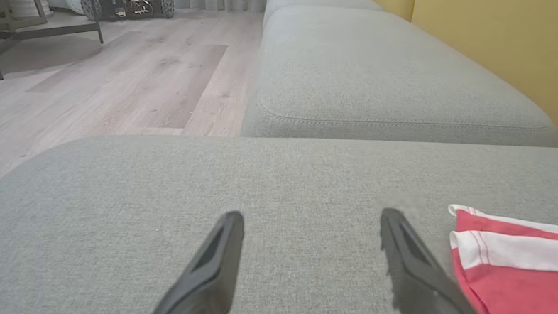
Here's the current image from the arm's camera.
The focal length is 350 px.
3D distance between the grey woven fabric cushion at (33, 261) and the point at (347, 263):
21.2 centimeters
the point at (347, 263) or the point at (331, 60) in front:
the point at (347, 263)
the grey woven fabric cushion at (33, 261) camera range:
23.8 centimeters
